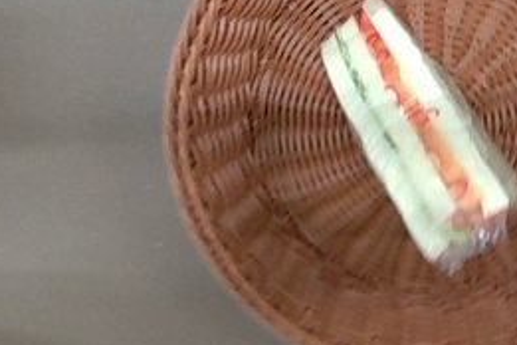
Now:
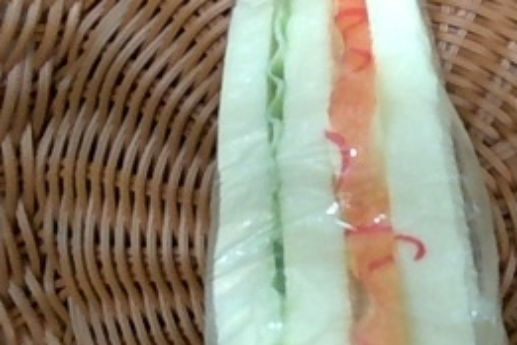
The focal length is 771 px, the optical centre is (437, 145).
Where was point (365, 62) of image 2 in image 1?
[387, 54]
